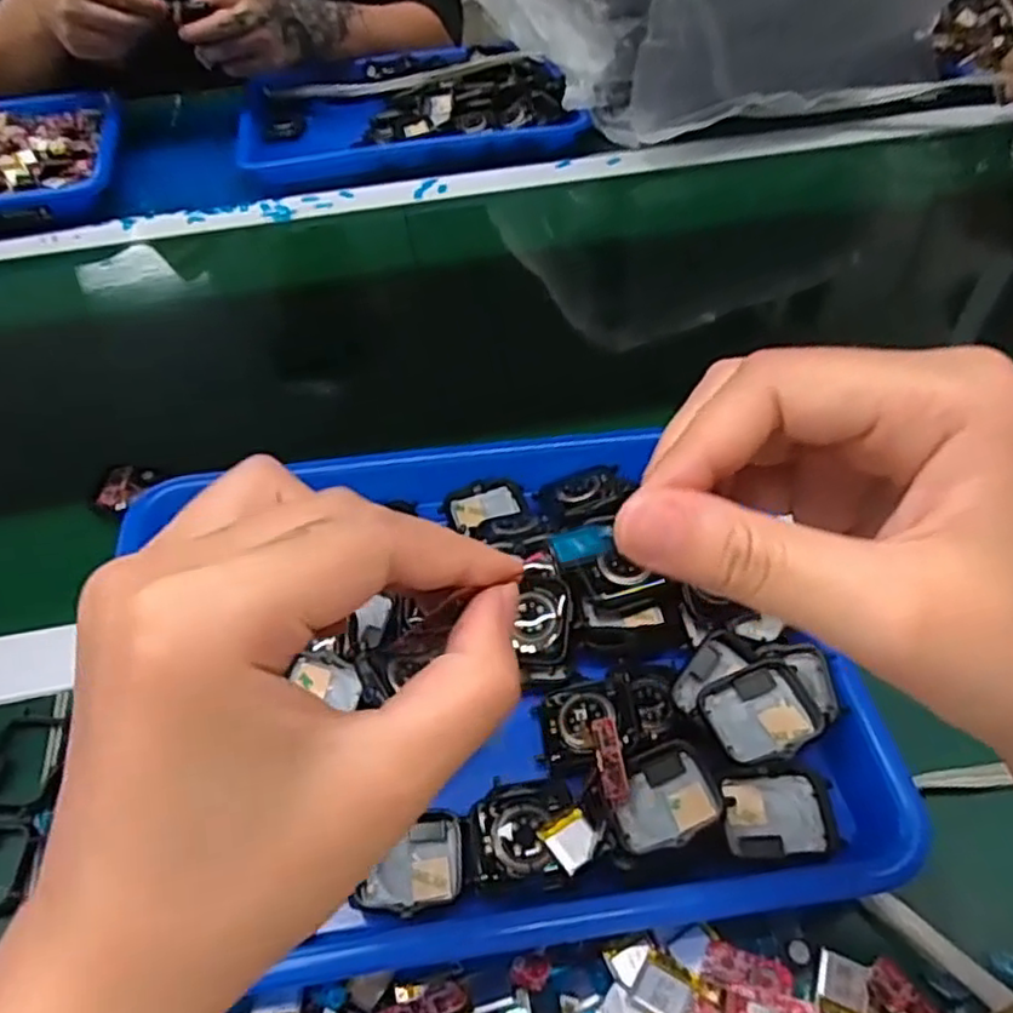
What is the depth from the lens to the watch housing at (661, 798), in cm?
29.9
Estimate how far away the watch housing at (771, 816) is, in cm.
30.1
